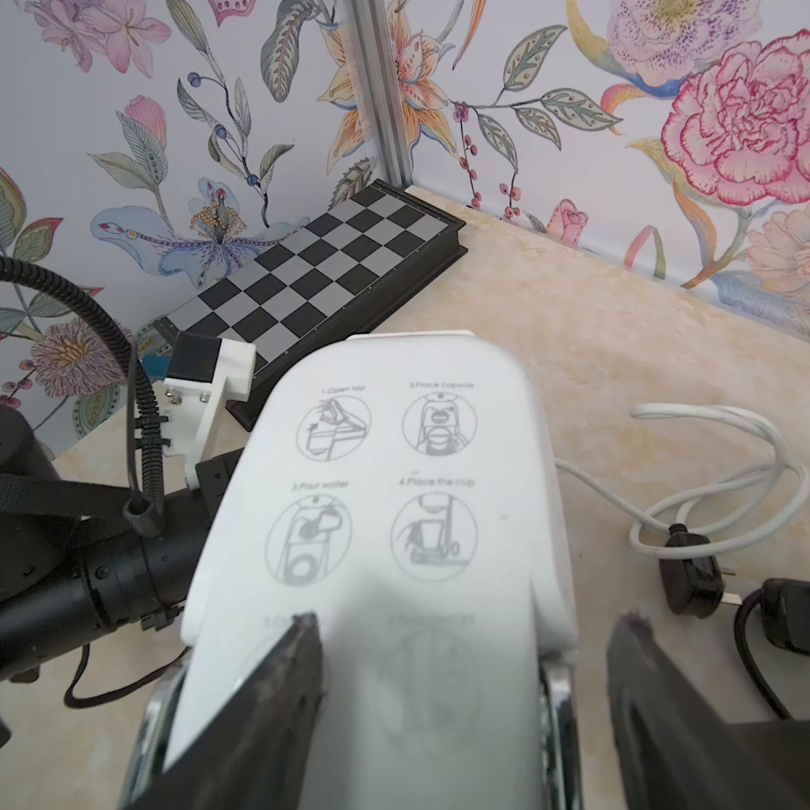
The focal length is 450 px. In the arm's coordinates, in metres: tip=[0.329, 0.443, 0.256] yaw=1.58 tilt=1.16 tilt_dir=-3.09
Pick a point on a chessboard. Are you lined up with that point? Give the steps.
Chessboard: pixel (328, 282)
Spot straight below the gripper: (467, 646)
Error right in the image: about -0.165 m
Error up in the image: about 0.366 m
Image right, in the arm's axes = (cos(yaw), sin(yaw)) = (cos(1.58), sin(1.58)) = (-0.009, 1.000)
Image up, in the arm's axes = (-sin(yaw), cos(yaw)) = (-1.000, -0.009)
Move = error right * image right + error up * image up = -0.165 * (-0.009, 1.000) + 0.366 * (-1.000, -0.009) = (-0.365, -0.168) m
Target = tip + move = (0.329, 0.443) + (-0.365, -0.168) = (-0.036, 0.275) m
Length of the move = sqrt((-0.365)^2 + (-0.168)^2) = 0.402 m
Lined up (within 0.02 m)? 0.402 >= 0.02, so no
